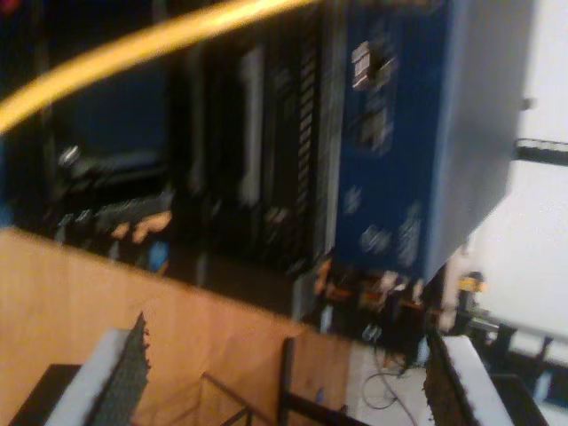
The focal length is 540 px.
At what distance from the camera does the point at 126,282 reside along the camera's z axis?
3.944ft

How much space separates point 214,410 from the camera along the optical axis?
1.703 meters

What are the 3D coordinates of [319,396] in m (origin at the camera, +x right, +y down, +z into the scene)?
(0.142, 0.897, 2.631)

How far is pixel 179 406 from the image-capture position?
59.65 inches

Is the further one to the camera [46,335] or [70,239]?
[46,335]

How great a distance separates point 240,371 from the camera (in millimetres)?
1807

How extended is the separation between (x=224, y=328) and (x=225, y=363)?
135 mm

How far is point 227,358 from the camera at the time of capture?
5.615 ft

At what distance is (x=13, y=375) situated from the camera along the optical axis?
98.4cm

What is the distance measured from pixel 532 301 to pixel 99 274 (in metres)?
2.230

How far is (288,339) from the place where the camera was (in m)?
2.100

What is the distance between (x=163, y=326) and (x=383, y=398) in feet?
6.655

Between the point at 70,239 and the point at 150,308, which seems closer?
the point at 70,239

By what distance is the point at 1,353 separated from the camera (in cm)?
95.3

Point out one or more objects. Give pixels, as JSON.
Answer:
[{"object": "cable", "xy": [134, 49]}]

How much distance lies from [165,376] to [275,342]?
0.649 m

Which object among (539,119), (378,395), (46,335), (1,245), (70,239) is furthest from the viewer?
(378,395)

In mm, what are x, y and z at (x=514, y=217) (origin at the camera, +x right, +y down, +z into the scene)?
(1070, 32, 2602)
